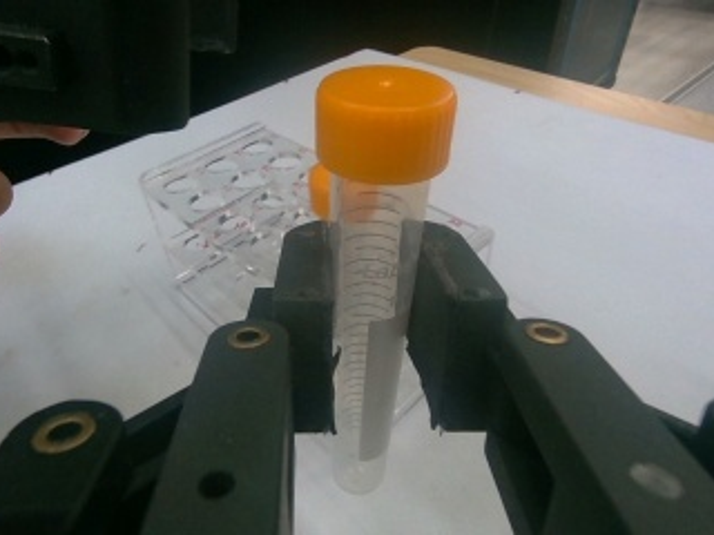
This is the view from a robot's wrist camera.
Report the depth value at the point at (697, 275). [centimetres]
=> The point at (697, 275) has a depth from the camera of 27 cm.
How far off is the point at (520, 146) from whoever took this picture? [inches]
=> The z-distance from the camera to the point at (520, 146) is 15 in.
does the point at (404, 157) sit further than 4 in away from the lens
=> Nope.
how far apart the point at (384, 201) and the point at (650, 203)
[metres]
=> The actual distance between the point at (384, 201) and the point at (650, 203) is close to 0.32 m.
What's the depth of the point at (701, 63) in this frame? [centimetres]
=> The point at (701, 63) is at a depth of 230 cm.
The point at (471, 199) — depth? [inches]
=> The estimated depth of the point at (471, 199) from the camera is 13 in.
